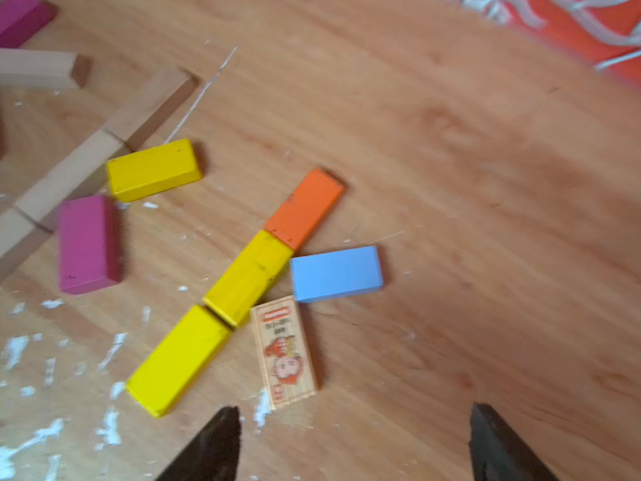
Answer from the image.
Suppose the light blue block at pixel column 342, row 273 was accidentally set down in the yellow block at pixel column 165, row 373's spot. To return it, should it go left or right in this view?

right

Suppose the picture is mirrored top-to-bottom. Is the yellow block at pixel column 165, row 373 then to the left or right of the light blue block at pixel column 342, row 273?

left

